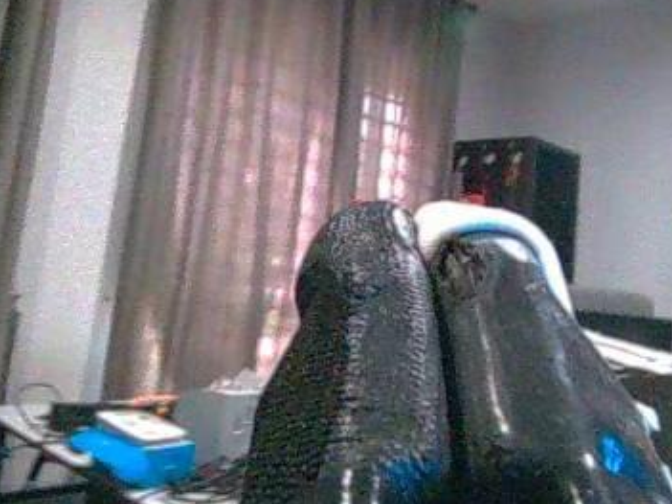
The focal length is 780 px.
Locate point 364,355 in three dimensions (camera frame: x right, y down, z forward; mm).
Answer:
(3, 9, 68)

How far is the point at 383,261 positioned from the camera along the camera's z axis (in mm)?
81

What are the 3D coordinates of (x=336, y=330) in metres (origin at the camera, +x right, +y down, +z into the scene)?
(0.000, 0.007, 0.071)

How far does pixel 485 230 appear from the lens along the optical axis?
0.088m

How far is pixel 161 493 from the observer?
4.781ft

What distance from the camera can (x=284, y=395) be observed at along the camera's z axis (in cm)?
6.8

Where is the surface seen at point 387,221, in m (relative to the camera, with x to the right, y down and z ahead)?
(0.006, -0.003, 0.088)

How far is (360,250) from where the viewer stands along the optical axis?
83 millimetres

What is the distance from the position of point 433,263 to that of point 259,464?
32mm

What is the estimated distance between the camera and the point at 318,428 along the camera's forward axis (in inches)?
2.47

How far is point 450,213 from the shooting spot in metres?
0.096

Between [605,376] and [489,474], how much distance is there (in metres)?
0.016

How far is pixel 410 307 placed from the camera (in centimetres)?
7.5

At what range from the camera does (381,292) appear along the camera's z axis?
2.99 inches
